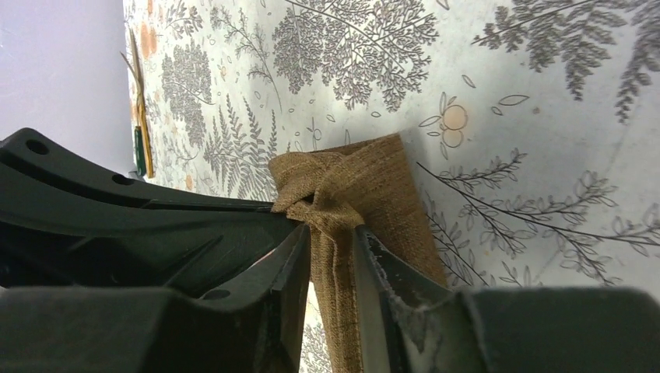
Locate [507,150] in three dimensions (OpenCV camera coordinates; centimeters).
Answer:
(6.1, -1.4, 11.7)

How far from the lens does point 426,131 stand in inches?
5.52

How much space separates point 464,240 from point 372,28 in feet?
0.336

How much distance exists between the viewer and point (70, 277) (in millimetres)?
128

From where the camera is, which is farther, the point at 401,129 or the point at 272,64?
the point at 272,64

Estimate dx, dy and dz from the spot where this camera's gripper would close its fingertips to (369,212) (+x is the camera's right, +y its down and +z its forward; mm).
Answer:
(16, -9, -5)

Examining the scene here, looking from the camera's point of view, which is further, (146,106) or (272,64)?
(146,106)

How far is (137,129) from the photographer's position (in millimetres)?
509

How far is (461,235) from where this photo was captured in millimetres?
135

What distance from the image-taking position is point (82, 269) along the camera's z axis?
0.133m

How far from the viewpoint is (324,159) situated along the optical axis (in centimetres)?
14.9

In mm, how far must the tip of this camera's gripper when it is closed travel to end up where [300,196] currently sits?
21

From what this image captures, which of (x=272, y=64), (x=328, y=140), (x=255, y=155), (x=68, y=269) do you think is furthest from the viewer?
(x=255, y=155)

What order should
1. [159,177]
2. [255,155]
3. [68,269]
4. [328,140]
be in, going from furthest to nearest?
[159,177] → [255,155] → [328,140] → [68,269]

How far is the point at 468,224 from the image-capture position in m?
0.132

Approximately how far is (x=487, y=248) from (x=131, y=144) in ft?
2.264

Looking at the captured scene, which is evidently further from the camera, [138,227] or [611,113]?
[138,227]

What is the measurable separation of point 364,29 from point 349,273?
11.4cm

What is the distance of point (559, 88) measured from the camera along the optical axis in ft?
0.336

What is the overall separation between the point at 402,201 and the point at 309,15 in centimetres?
11.8

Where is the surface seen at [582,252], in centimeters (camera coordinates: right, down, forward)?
(7.8, 1.9, 10.4)

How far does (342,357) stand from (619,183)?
0.128 m

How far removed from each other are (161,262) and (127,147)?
0.594 metres

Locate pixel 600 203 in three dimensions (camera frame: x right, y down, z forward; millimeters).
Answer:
(79, 4, 99)

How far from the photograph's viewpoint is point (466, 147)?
0.128 metres

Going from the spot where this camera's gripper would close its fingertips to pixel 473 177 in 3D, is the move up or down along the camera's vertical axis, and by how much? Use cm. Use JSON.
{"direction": "up", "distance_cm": 2.3}

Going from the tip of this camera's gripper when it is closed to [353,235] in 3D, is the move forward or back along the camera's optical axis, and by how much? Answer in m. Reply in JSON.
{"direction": "back", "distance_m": 0.020}
